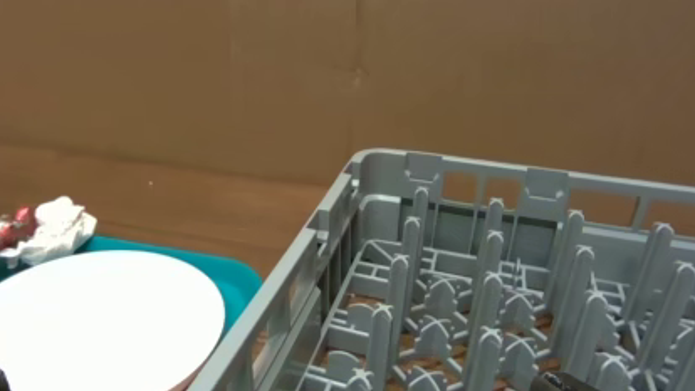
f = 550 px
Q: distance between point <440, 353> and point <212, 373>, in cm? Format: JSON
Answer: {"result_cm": 19.7}
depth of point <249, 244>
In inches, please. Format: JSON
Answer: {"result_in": 20.6}
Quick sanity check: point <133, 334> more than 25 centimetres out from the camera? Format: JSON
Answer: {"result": true}
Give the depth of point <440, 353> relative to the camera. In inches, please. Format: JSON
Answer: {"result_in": 14.8}
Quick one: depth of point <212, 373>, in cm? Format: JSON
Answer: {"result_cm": 22.0}
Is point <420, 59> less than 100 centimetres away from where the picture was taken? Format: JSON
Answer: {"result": true}
